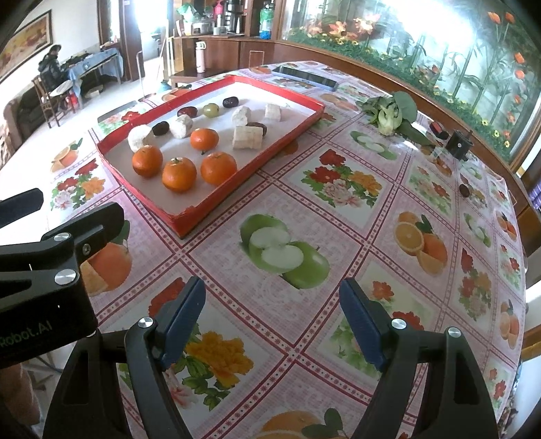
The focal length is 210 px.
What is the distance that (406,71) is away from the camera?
0.835m

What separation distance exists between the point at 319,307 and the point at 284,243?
0.210ft

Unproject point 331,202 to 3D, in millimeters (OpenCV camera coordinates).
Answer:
(64, -18, 221)

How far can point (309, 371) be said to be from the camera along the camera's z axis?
125 mm

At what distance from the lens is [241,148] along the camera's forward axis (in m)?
0.251

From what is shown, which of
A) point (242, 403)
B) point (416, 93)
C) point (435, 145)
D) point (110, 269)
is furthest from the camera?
point (416, 93)

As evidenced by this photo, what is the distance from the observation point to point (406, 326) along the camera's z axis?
0.064 metres

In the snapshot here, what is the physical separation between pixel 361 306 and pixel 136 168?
23.4 cm

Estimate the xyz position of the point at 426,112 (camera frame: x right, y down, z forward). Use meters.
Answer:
(0.890, -0.620, 0.864)

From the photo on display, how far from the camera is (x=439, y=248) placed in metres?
0.203

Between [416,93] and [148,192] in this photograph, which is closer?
[148,192]

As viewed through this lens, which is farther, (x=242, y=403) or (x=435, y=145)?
(x=435, y=145)

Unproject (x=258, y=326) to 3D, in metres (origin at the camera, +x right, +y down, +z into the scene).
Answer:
(-0.008, 0.078, 0.143)

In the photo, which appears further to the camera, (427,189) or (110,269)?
(427,189)

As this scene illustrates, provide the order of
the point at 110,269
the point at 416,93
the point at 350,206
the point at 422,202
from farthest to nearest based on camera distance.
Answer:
the point at 416,93 > the point at 422,202 > the point at 350,206 > the point at 110,269

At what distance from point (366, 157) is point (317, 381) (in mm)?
284

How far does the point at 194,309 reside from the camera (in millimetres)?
87

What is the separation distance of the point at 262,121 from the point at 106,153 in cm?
23.5

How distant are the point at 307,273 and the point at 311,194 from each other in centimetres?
9.0

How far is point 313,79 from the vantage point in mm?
444

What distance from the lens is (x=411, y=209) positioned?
23.2 cm

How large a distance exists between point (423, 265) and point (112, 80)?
4591mm

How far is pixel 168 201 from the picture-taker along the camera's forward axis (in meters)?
0.194
